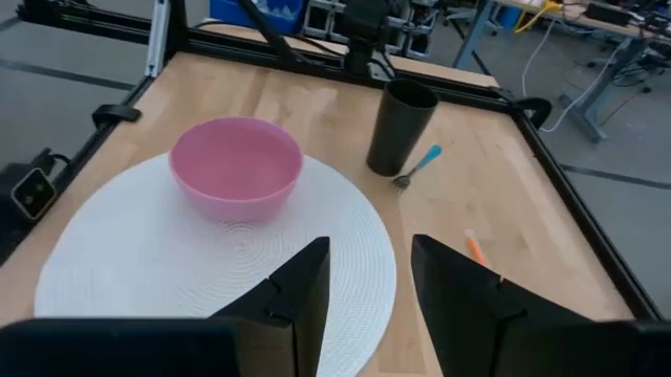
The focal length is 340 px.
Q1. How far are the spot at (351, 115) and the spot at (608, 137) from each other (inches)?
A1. 117.5 inches

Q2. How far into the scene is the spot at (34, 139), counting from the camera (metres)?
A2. 1.501 metres

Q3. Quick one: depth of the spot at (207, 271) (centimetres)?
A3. 35.6 centimetres

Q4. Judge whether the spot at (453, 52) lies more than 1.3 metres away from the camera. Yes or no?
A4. Yes

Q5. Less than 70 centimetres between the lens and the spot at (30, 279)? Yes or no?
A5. Yes

